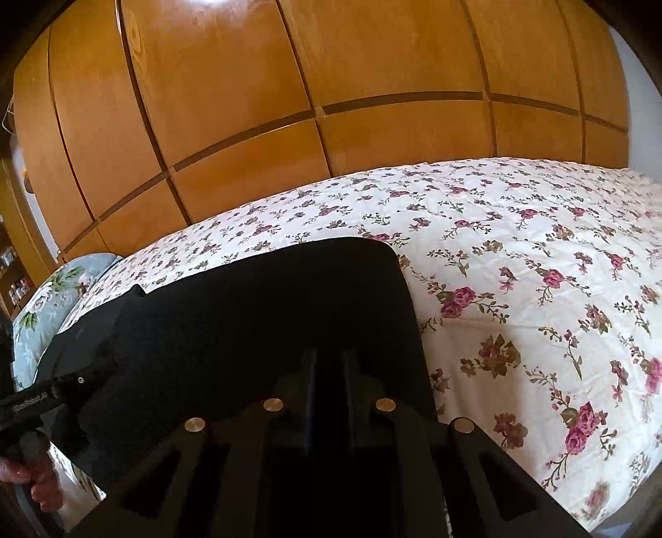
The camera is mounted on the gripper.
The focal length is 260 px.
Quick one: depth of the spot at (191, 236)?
470 mm
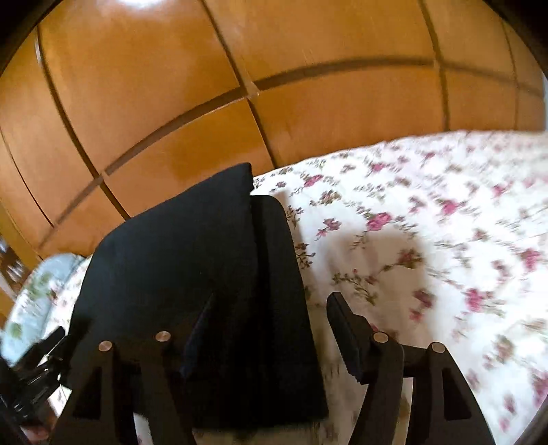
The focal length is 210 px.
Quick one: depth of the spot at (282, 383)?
94 mm
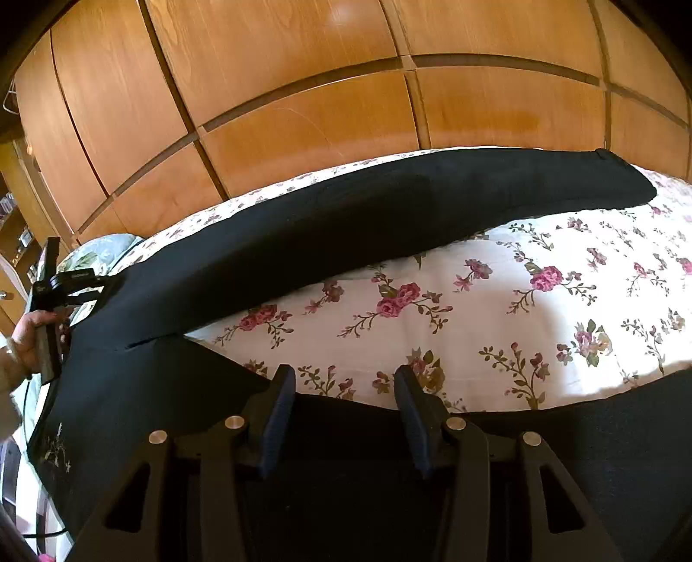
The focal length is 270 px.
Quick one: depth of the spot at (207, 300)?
184 mm
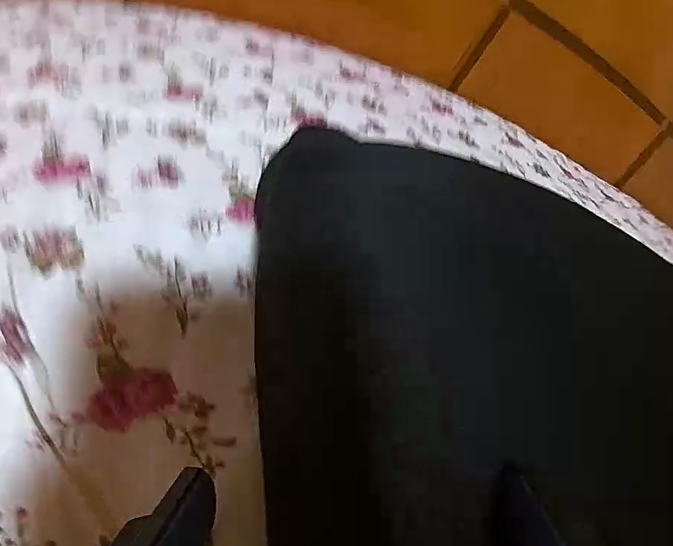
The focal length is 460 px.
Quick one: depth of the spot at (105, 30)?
316 mm
